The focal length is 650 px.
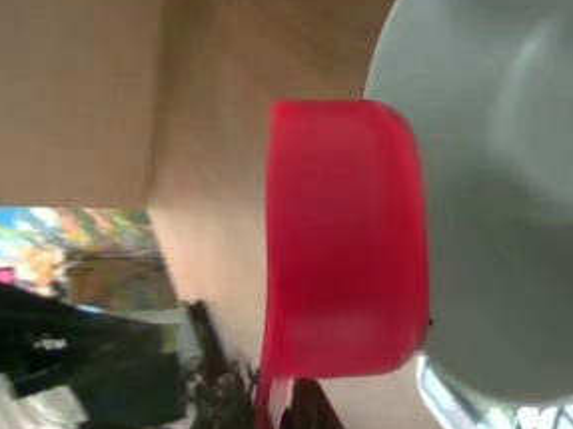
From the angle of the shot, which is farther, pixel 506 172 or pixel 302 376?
pixel 506 172

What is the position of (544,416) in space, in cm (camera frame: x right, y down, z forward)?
(8.9, 6.9, 22.9)

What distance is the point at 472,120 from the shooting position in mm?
212

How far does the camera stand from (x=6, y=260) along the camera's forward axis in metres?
2.852

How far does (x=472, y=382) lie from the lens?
0.164m

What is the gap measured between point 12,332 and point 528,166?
0.686 ft

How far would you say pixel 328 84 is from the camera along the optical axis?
42.6cm

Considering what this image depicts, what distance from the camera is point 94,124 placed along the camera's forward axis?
97.5 centimetres

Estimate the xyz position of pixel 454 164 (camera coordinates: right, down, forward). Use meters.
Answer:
(0.055, -0.017, 0.214)

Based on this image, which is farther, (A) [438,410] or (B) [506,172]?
(A) [438,410]

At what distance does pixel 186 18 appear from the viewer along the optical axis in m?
0.786

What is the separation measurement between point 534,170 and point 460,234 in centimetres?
3.0

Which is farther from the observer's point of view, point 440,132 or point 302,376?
point 440,132

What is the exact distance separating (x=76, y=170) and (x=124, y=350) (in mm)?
767

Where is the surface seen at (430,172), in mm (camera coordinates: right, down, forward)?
(47, -14, 212)

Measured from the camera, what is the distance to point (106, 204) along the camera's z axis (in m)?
1.045

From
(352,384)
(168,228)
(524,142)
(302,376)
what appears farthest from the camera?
(168,228)

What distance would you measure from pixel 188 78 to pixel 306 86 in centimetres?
35.4

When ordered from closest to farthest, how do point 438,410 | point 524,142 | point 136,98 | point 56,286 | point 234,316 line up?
point 524,142 < point 438,410 < point 234,316 < point 136,98 < point 56,286

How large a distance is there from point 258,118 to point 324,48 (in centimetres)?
13.5

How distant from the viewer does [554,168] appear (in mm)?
193

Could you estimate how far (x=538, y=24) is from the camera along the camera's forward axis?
189 mm

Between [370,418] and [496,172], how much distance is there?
21.5 centimetres
